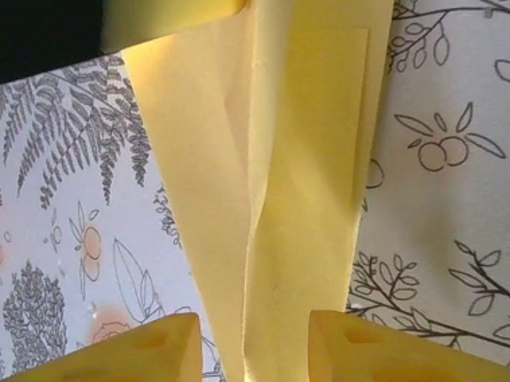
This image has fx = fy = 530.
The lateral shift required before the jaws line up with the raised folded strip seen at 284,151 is 0.6 cm to the right.
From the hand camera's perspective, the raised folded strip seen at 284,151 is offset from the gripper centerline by 2.4 cm up.
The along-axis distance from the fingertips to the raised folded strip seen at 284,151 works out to 2.5 cm.
